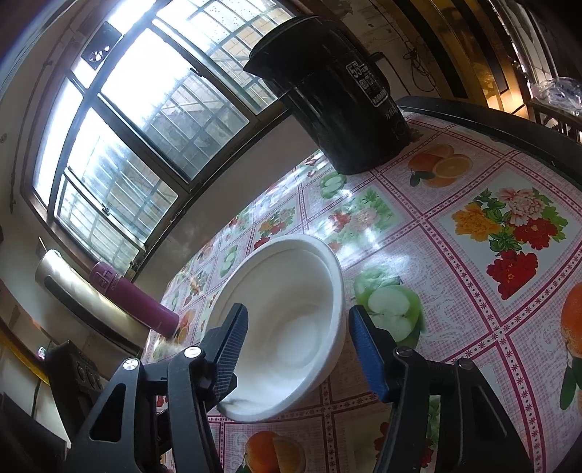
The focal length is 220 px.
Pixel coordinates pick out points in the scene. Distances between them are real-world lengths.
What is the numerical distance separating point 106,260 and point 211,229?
4.497 ft

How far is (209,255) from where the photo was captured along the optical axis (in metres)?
0.534

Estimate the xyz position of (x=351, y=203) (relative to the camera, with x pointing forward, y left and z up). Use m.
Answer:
(0.273, -0.069, 0.059)

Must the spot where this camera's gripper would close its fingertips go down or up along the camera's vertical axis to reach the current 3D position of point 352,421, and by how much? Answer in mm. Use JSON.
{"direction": "down", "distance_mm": 74}

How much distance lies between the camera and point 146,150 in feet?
3.467

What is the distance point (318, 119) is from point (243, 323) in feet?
0.913

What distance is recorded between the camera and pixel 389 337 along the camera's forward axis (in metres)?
0.085

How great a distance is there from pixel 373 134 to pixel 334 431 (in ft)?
1.058

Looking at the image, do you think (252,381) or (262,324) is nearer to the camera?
(252,381)

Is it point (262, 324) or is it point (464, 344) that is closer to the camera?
point (464, 344)

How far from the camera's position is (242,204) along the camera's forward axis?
1201 millimetres

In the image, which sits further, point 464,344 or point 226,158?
point 226,158

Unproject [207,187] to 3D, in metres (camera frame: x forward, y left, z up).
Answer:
(1.131, 0.493, 0.350)

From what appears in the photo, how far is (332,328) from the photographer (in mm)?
107

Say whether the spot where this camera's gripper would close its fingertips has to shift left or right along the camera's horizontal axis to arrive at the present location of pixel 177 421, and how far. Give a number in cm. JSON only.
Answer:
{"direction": "left", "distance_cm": 3.4}

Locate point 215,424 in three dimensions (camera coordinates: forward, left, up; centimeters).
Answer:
(17.2, 8.6, -18.3)

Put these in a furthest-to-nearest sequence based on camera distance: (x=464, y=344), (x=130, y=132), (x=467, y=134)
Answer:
(x=130, y=132), (x=467, y=134), (x=464, y=344)

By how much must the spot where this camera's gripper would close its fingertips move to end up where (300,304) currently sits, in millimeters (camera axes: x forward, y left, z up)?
(76, -2, -14)

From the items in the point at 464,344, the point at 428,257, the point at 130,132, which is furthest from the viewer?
the point at 130,132

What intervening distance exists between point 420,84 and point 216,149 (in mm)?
1280

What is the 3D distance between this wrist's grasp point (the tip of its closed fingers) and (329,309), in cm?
5.9

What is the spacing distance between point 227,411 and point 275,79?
0.352 m

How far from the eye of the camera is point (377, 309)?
0.158m

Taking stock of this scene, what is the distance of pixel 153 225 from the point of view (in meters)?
1.451

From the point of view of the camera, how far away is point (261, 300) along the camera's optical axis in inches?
8.45

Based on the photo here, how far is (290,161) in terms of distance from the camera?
1076mm

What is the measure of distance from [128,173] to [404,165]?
166.0 cm
